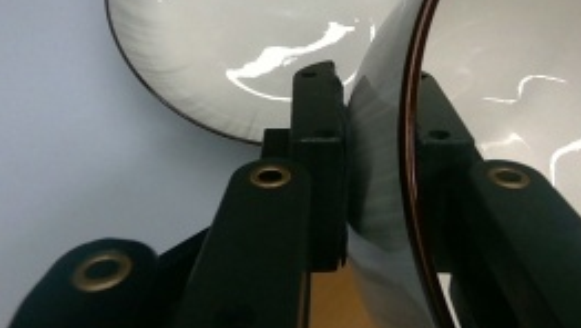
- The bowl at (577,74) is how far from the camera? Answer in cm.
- I'd estimate 11.5cm.
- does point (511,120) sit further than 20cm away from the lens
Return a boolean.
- False
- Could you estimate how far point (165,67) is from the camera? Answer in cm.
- Maybe 24.6cm.
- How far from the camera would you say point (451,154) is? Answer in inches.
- About 2.6in.
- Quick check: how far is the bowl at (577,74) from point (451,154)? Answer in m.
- Roughly 0.073m.
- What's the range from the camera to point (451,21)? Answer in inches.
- Around 4.2in.
